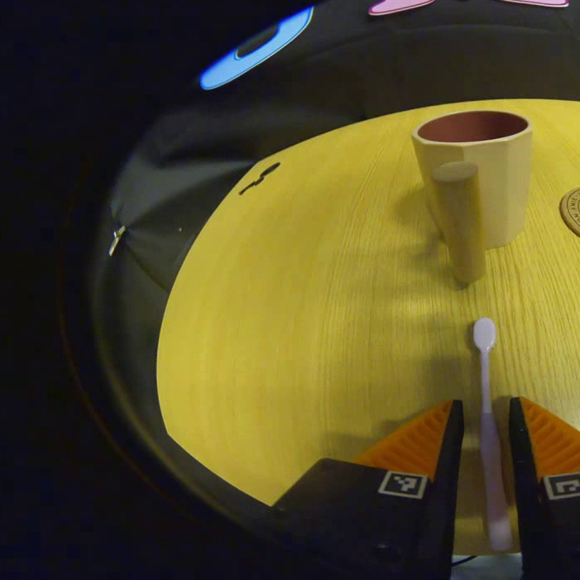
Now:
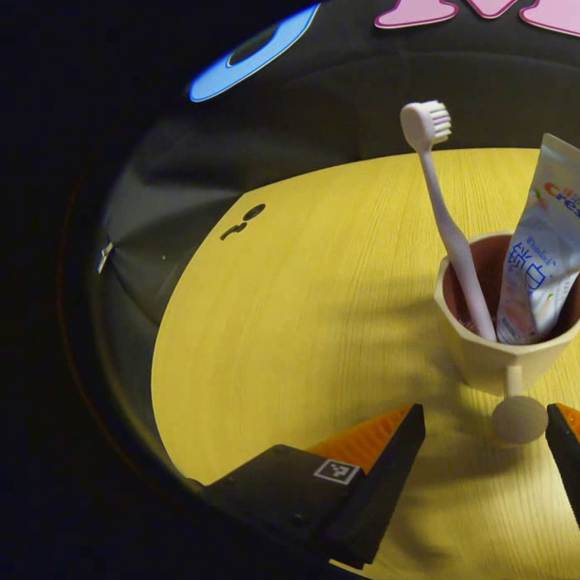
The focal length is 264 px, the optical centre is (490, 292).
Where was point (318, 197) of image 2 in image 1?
[331, 147]
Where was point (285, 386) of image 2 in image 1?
[291, 269]
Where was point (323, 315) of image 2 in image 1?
[334, 212]
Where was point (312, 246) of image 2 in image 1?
[328, 175]
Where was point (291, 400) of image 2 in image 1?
[295, 278]
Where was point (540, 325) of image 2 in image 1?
moved
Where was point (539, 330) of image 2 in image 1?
moved
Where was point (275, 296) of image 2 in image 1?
[294, 211]
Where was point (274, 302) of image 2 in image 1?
[292, 215]
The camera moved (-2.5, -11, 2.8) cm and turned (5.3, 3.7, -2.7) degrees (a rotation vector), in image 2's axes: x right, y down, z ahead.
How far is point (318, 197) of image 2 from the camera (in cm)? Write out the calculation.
In image 1: (331, 147)
Lens distortion: too large to triangulate
Depth ≈ 33.3 cm
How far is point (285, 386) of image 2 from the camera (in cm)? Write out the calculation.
In image 1: (291, 269)
Lens distortion: too large to triangulate
Depth ≈ 16.5 cm
